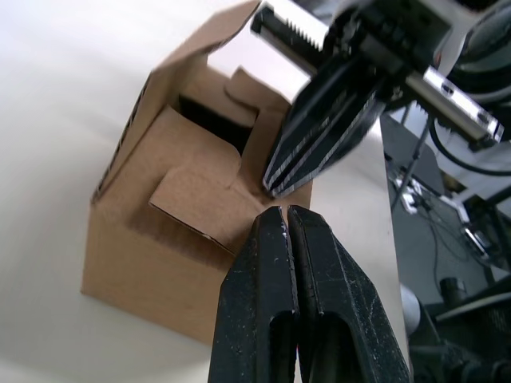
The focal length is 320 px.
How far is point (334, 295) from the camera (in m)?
0.058
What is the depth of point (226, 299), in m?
0.062
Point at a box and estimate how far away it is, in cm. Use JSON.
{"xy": [178, 199], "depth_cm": 8.8}
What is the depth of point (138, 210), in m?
0.090
